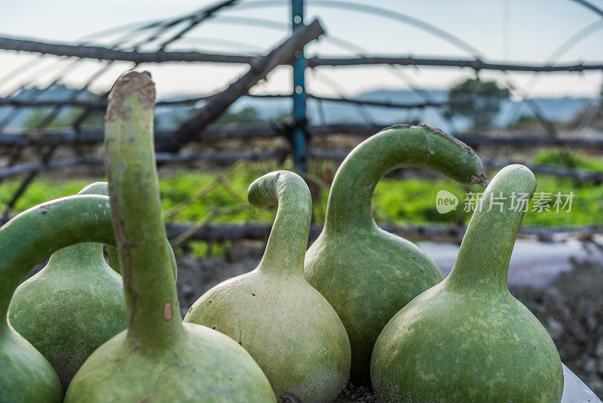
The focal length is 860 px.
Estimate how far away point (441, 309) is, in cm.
90.4
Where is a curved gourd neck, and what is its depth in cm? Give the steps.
Position in the image: (139, 212)
Opposite edges: (125, 74), (154, 343)
Size in pixels = sqrt((154 - 125)**2 + (343 - 74)**2) = 271 px
Real size ~ 23.1 cm
Distance from the camera = focal length * real size / size in pixels = 860 * 23.1 / 271 = 73.3 cm
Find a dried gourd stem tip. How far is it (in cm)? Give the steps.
Position in the image: (128, 90)
Opposite edges: (105, 115), (150, 78)
Size in pixels = sqrt((150 - 105)**2 + (115 - 78)**2) = 58 px
Real size ~ 4.9 cm
Distance from the camera = focal length * real size / size in pixels = 860 * 4.9 / 58 = 72.7 cm
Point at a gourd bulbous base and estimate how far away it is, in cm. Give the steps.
Position in the image: (359, 278)
Opposite edges: (361, 377), (374, 225)
Size in pixels = sqrt((374 - 361)**2 + (377 - 225)**2) = 153 px
Real size ~ 18.3 cm
Distance from the camera = focal length * real size / size in pixels = 860 * 18.3 / 153 = 102.9 cm
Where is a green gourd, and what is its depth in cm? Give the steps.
Position in the image: (371, 250)
Opposite edges: (350, 374), (416, 127)
Size in pixels = sqrt((416 - 350)**2 + (374 - 127)**2) = 256 px
Real size ~ 31.0 cm
Distance from the camera = focal length * real size / size in pixels = 860 * 31.0 / 256 = 104.1 cm
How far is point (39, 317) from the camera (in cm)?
87.0
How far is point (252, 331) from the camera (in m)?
0.884
